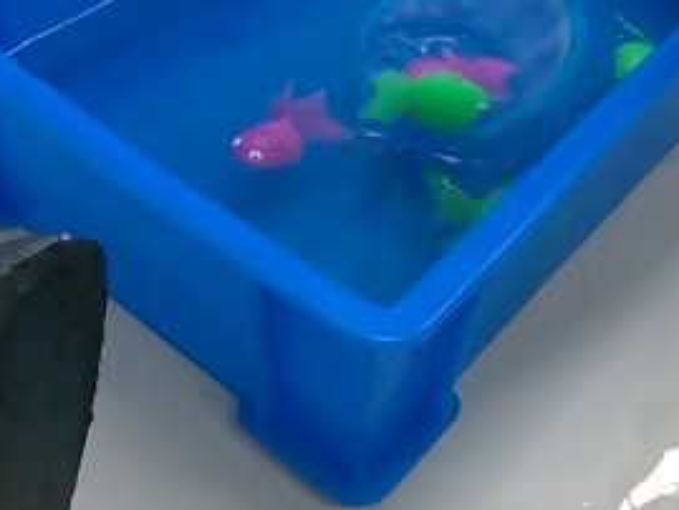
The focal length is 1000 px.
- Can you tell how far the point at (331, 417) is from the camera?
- 9.0 inches
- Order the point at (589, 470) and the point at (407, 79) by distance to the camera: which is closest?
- the point at (589, 470)
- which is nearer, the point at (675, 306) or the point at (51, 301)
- the point at (51, 301)
